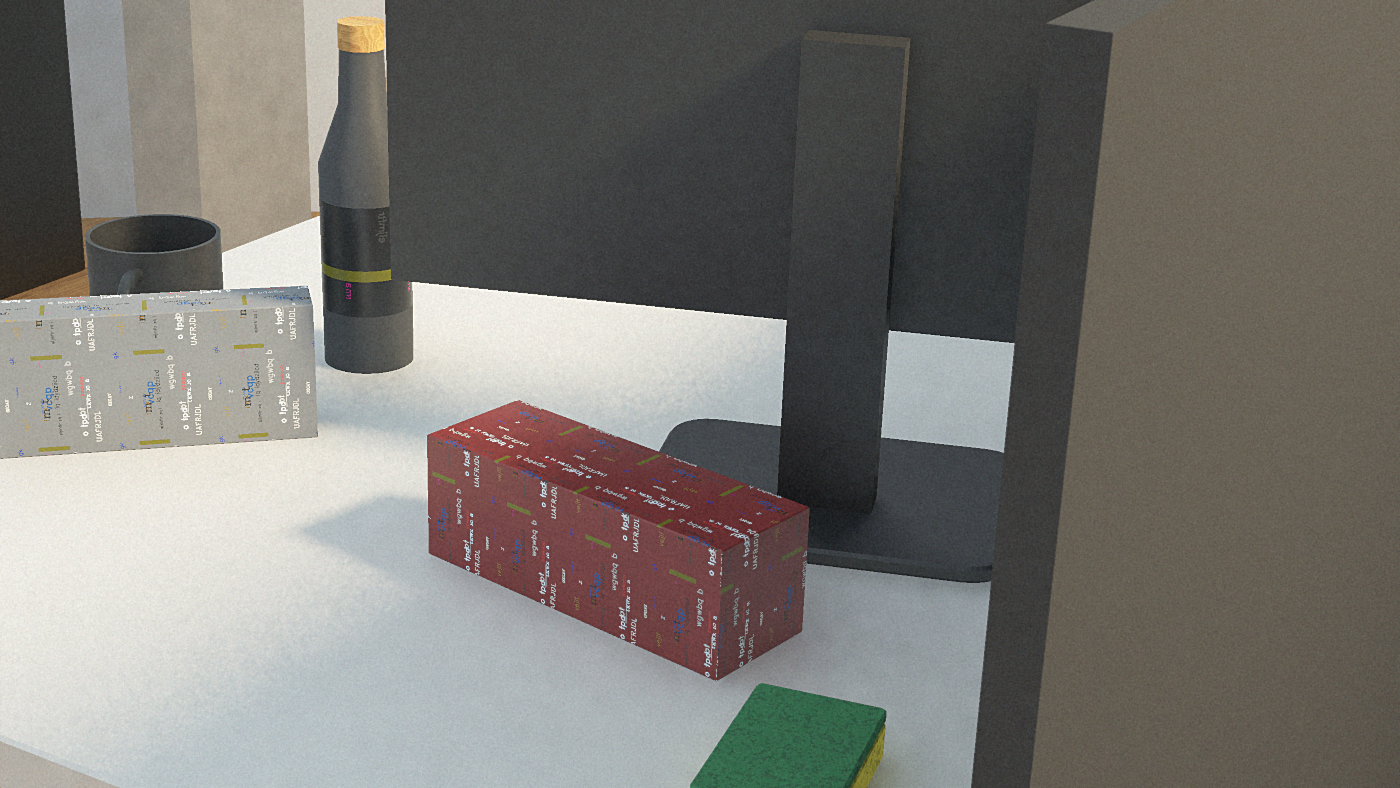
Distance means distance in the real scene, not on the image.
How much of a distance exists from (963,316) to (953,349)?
1.019 feet

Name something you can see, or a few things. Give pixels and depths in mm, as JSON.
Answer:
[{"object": "bottle", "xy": [360, 216], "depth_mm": 1347}]

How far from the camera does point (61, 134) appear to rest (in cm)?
377.5

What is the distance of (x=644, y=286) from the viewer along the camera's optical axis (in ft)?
3.918

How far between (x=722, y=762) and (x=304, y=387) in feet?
1.550

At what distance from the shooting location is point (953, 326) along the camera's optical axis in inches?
45.89

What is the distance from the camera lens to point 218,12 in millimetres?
3571

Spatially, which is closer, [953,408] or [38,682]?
[38,682]

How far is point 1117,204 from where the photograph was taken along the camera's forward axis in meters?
0.624

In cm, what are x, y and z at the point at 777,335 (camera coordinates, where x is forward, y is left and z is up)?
(148.5, -5.5, 4.2)

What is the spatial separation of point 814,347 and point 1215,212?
17.43 inches

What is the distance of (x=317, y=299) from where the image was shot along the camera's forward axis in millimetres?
1521

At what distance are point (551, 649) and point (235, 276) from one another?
62.1 cm

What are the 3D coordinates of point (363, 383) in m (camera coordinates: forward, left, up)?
(1.372, 0.222, 0.007)

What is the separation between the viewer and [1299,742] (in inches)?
45.99

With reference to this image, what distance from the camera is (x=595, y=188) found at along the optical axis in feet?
3.866

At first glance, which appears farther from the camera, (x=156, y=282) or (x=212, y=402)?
(x=156, y=282)

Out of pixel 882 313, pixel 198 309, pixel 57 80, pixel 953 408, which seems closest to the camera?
pixel 882 313
